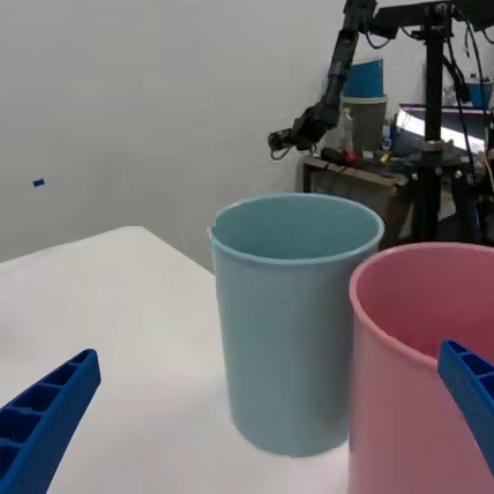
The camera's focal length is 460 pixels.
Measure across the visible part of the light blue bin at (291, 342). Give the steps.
Real size: about 26.7 cm
Edge pixels: (258, 447), (303, 194)
Apparent size = sqrt((303 - 258)^2 + (447 - 194)^2) = 257 px
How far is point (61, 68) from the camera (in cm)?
131.2
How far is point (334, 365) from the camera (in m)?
0.409
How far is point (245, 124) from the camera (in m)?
1.770
